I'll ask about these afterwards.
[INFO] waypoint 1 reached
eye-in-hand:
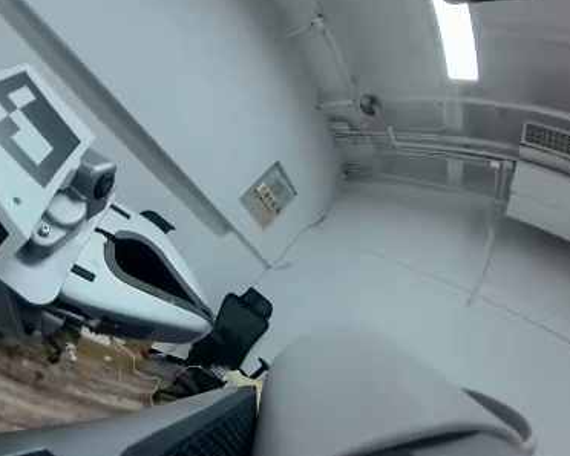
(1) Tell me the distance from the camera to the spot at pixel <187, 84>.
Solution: The camera is 1.55 m from the spot at pixel <187, 84>.
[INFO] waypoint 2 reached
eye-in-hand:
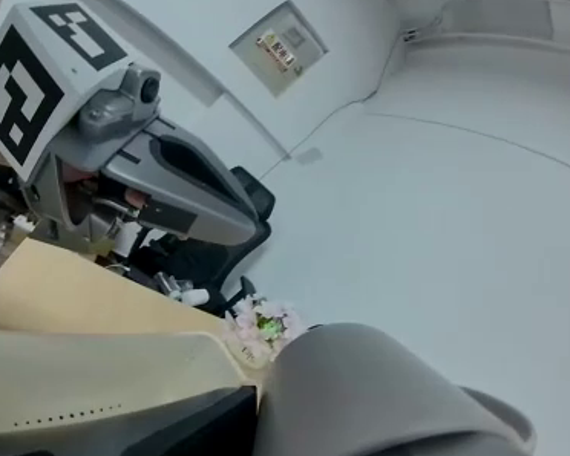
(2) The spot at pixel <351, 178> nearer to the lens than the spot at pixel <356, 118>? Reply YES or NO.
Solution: YES
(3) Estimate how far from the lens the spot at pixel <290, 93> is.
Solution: About 1.54 m from the camera.
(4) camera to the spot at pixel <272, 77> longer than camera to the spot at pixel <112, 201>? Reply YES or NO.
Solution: YES
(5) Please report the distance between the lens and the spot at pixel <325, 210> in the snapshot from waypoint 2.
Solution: 1.35 m.
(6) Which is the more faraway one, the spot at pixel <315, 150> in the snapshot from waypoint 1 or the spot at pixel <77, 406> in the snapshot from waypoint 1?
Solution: That would be the spot at pixel <315, 150> in the snapshot from waypoint 1.
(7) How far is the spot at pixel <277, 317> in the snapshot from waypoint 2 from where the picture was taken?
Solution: About 0.49 m from the camera.
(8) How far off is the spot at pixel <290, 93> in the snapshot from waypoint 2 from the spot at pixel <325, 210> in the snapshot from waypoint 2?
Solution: That's roughly 0.85 m.
